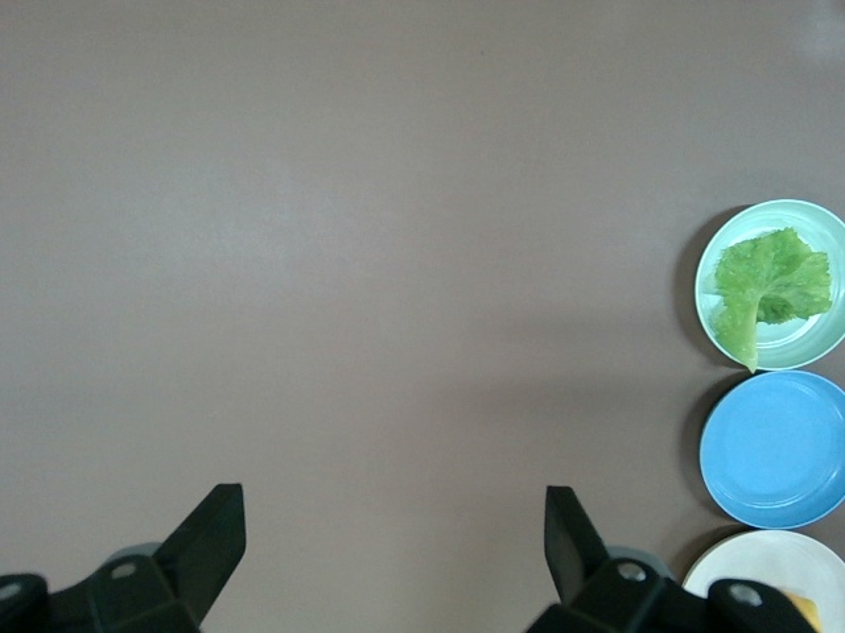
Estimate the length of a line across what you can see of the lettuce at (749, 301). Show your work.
Physical span ≈ 14.3 cm
Opposite edges: (713, 330), (813, 250)
Span in pixels = √((813 - 713)² + (330 - 250)²) = 128 px
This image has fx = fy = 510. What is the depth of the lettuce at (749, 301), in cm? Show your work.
Depth = focal length × physical span / span in pixels = 510 × 14.3 / 128 = 57.0 cm
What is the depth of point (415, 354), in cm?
62.0
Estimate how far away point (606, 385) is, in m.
0.625
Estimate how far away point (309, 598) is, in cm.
65.3
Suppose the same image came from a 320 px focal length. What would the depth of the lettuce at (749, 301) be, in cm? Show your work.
Depth = focal length × physical span / span in pixels = 320 × 14.3 / 128 = 35.8 cm
